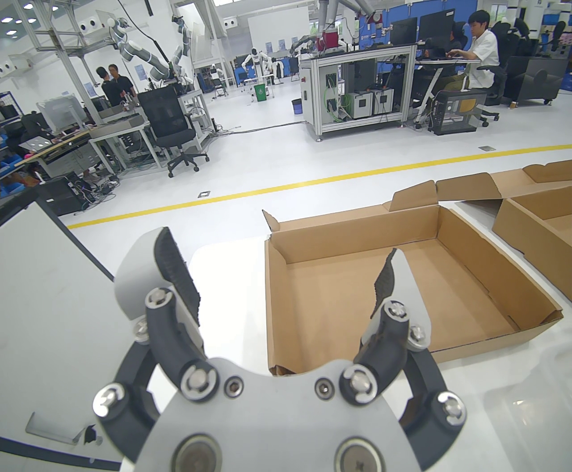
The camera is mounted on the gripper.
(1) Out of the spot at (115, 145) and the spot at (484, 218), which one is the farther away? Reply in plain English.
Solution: The spot at (115, 145) is deeper.
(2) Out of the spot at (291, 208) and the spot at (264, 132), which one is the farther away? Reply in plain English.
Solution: The spot at (264, 132) is deeper.
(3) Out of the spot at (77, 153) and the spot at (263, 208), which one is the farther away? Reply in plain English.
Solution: The spot at (77, 153) is deeper.
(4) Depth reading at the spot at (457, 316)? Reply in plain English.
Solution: I'd say 0.28 m.
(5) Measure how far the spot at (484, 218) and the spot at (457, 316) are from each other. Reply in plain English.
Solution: 0.26 m
